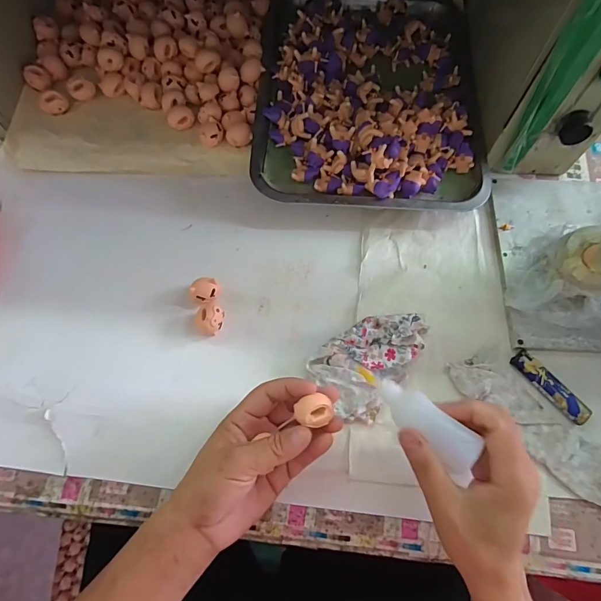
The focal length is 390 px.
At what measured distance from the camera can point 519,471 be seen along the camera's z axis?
0.818 feet

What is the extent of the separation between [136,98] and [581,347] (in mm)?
564

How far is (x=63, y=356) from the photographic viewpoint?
14.66 inches

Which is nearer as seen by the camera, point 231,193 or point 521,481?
point 521,481

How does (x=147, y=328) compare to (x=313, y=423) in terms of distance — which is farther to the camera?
(x=147, y=328)

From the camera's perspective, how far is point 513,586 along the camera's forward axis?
257 mm

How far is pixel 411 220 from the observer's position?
0.434m

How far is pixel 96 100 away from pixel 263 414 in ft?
1.394

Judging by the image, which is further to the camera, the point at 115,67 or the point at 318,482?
the point at 115,67

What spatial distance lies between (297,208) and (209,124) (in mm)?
139

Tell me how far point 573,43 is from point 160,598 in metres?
0.528

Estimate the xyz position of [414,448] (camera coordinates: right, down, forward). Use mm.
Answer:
(81, 104, 273)

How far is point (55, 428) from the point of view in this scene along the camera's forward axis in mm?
356

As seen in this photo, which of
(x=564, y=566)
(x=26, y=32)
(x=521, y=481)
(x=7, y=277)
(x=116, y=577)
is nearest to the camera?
(x=521, y=481)

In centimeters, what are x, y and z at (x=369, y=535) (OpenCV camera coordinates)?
(5.9, 19.9, 33.2)

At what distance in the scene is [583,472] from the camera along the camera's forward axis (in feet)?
1.088

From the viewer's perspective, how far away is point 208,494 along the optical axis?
28.1 cm

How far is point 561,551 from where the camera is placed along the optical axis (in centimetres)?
32.1

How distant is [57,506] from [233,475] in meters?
0.177

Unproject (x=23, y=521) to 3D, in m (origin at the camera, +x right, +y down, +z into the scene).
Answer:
(-0.558, 0.449, 0.834)

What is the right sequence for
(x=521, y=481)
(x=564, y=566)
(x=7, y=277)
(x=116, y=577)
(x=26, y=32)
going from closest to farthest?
(x=521, y=481)
(x=116, y=577)
(x=564, y=566)
(x=7, y=277)
(x=26, y=32)

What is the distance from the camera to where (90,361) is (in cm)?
37.4

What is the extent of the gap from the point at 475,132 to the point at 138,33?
42.1 centimetres
